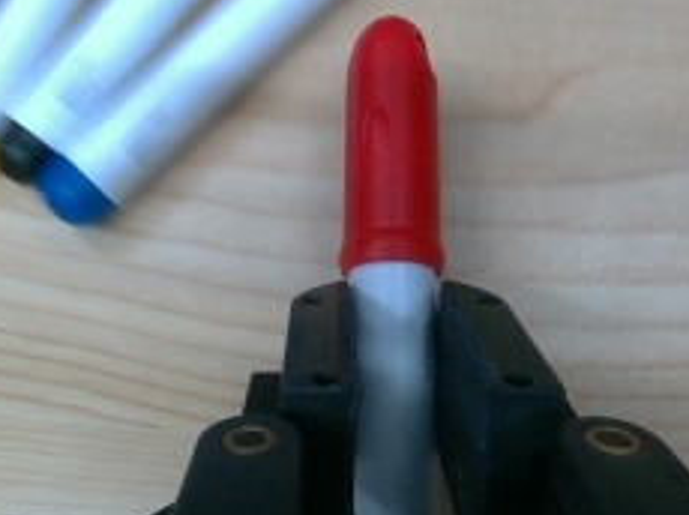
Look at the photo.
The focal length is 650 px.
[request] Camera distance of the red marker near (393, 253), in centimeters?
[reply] 9.6 cm
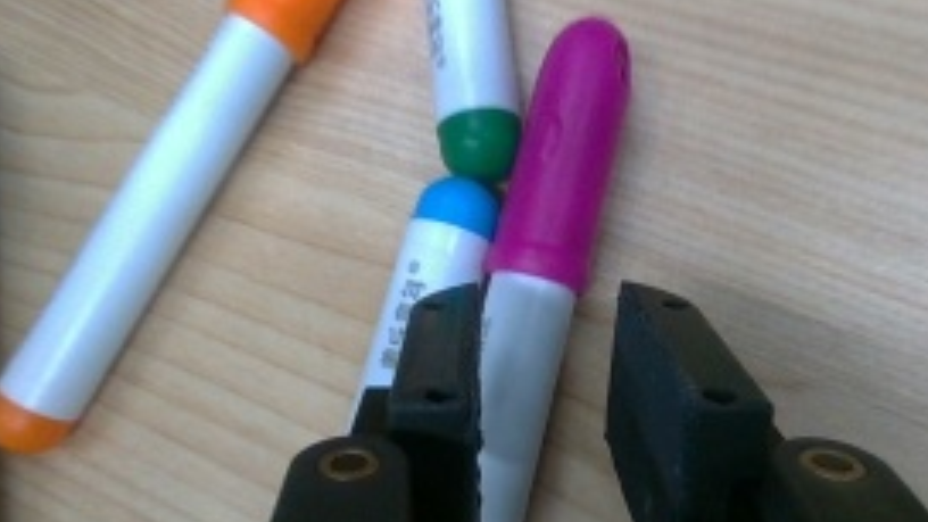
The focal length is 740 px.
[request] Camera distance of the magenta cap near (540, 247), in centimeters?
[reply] 11.8 cm
